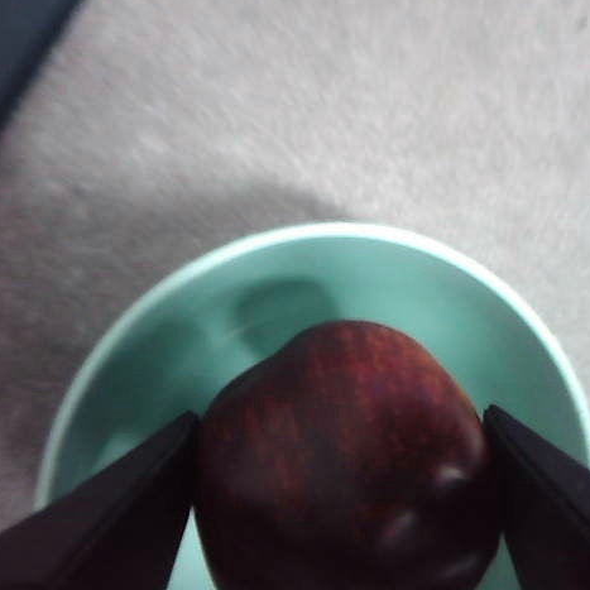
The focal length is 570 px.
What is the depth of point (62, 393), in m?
0.168
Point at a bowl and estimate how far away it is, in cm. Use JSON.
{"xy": [229, 308], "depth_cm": 15.4}
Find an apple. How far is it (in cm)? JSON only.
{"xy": [344, 466], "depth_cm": 9.7}
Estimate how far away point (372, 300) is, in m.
0.158
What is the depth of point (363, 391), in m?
0.103
